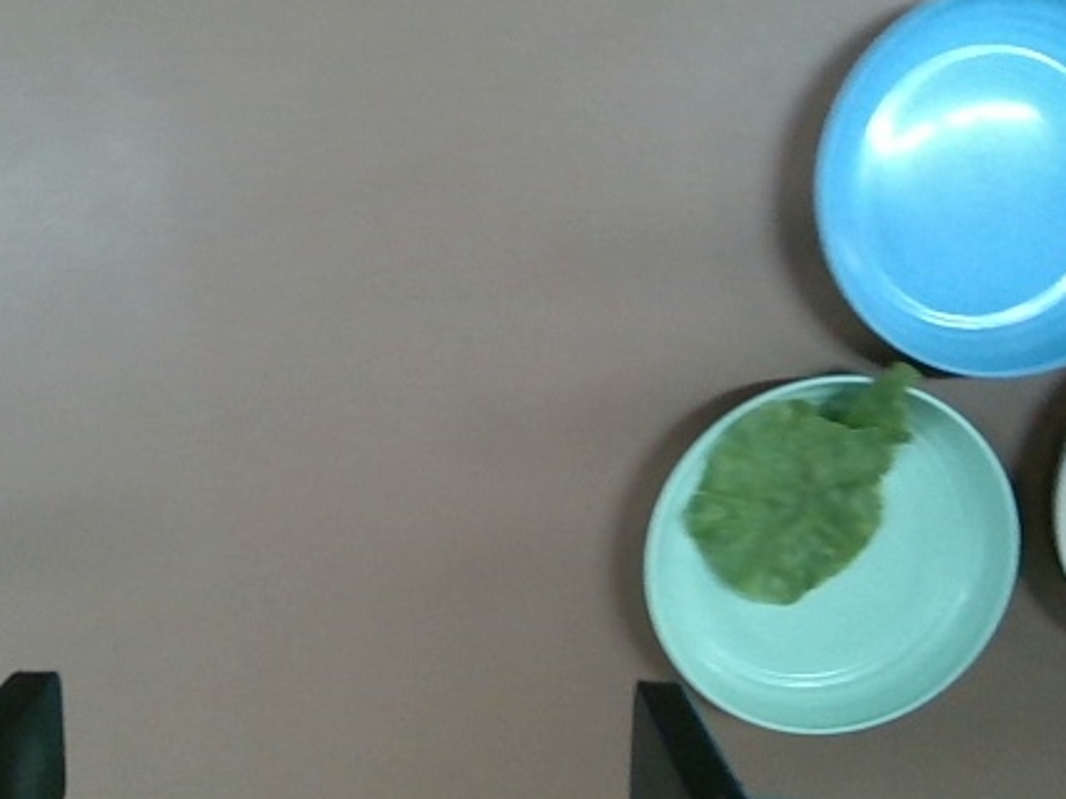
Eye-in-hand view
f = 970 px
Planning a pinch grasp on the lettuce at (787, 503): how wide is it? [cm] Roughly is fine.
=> Approximately 10 cm.
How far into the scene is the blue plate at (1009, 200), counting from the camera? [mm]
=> The blue plate at (1009, 200) sits about 507 mm away.
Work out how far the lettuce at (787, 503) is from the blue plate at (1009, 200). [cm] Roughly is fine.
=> Straight line: 20 cm.
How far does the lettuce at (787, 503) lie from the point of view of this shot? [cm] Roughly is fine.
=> About 52 cm from the camera.
